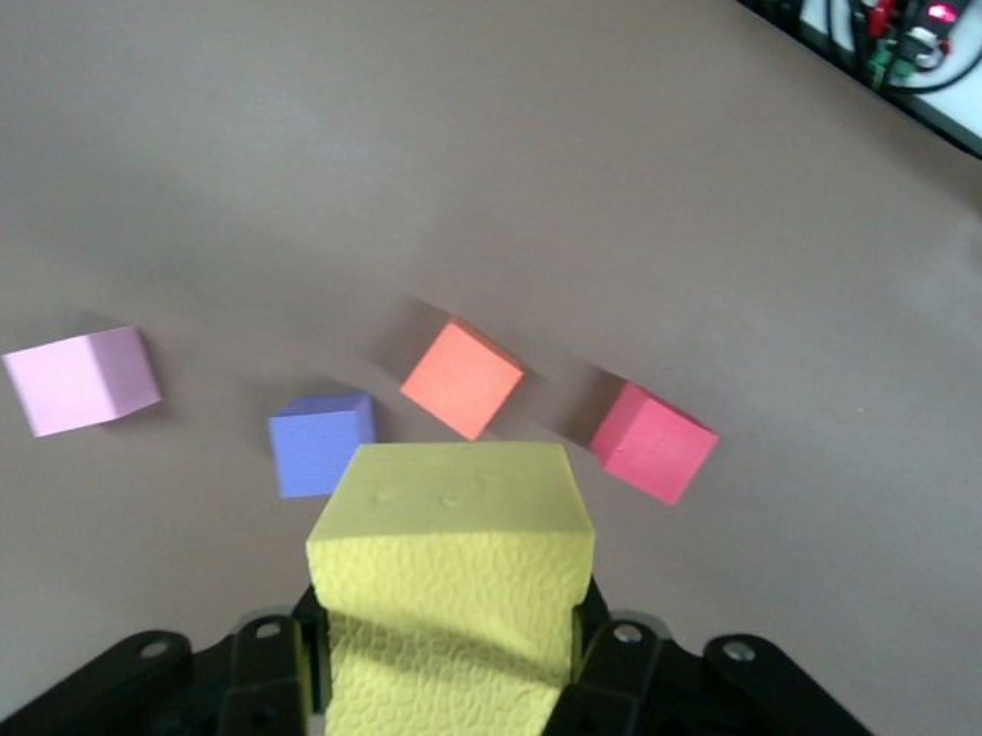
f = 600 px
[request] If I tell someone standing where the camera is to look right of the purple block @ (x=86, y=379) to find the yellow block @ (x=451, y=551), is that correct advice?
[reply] Yes
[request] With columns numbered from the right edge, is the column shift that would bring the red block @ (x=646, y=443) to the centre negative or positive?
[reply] Positive
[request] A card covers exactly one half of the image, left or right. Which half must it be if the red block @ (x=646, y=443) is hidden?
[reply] Right
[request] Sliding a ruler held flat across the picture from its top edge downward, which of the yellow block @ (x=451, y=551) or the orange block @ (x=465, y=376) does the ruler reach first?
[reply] The orange block
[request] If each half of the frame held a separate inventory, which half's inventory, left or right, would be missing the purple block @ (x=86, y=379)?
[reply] Right
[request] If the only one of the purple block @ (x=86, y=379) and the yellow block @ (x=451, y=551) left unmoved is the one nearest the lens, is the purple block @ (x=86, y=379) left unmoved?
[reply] No
